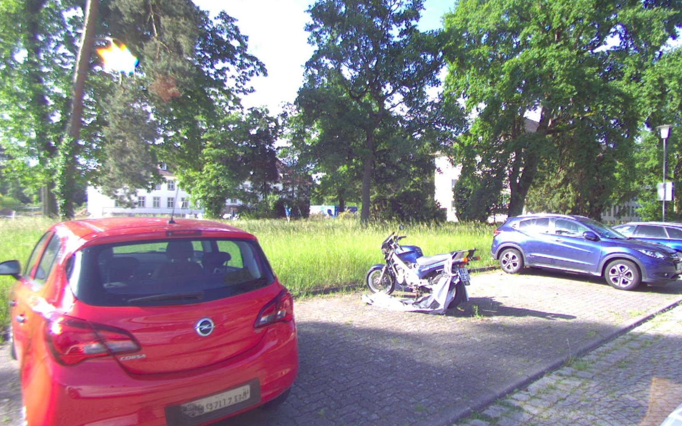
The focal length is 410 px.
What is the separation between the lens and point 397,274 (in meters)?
7.18

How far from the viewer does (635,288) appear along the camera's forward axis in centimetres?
872

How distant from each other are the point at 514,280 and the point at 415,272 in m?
3.97

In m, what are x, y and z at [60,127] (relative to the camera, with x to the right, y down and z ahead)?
(-16.50, -4.86, 24.71)

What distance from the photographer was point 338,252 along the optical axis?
8816 mm

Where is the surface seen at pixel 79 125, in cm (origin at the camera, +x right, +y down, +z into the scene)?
(-1553, -498, 2490)

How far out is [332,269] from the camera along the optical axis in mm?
8496

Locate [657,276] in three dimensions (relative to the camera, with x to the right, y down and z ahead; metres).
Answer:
(6.66, 1.28, 8.40)

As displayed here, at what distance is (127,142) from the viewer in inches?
764

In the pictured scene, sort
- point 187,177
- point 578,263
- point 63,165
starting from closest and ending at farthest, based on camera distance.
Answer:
point 578,263 → point 63,165 → point 187,177

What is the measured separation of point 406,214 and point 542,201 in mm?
21701

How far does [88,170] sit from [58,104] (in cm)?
529

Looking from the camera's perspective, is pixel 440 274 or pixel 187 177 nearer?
pixel 440 274

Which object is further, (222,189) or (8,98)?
(222,189)

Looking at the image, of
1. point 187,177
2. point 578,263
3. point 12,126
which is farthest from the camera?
point 187,177

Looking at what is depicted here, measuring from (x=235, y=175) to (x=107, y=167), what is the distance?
3540 centimetres

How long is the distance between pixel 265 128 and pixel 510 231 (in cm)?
4483

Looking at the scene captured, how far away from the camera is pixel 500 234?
1108cm

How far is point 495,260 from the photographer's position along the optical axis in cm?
1192

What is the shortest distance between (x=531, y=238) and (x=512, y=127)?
90.1 ft

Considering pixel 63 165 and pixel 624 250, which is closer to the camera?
pixel 624 250

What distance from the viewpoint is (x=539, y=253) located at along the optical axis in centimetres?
1022

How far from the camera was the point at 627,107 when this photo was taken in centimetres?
2754
